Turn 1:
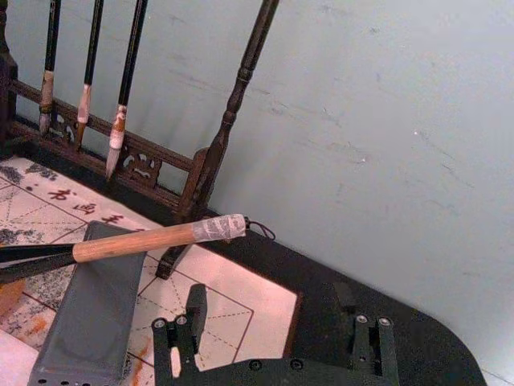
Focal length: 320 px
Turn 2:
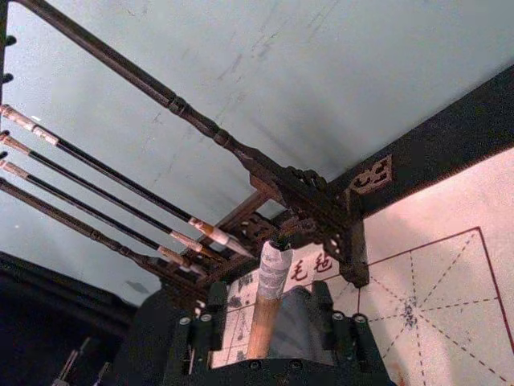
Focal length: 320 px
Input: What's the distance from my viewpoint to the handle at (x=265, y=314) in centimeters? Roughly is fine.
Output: 17 cm
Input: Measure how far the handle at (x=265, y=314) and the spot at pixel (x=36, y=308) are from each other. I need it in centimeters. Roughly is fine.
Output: 95 cm
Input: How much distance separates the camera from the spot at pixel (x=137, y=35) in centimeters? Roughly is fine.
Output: 32 cm
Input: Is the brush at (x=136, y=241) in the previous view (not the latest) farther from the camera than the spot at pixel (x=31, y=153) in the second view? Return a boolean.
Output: false
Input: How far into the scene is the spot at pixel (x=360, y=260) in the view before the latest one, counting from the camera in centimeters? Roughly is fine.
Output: 43 cm
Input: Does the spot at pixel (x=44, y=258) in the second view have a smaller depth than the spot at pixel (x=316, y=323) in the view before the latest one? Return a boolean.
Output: false
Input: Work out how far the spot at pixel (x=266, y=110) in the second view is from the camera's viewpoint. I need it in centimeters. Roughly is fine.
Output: 35 cm
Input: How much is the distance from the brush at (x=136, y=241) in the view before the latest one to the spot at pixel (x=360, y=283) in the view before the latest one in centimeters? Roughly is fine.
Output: 33 cm
